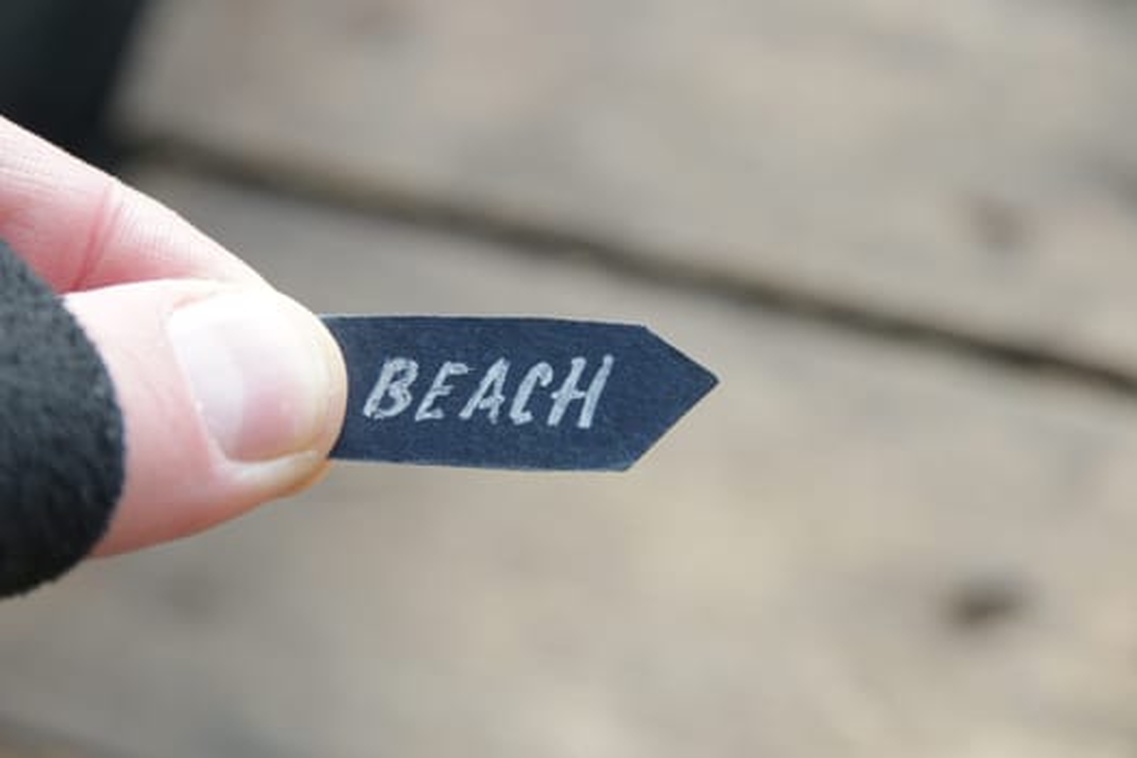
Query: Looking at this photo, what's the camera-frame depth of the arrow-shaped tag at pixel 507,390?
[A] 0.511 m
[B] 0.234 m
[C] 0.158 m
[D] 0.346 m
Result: [B]
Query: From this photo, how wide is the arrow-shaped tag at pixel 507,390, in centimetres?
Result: 1.2 cm
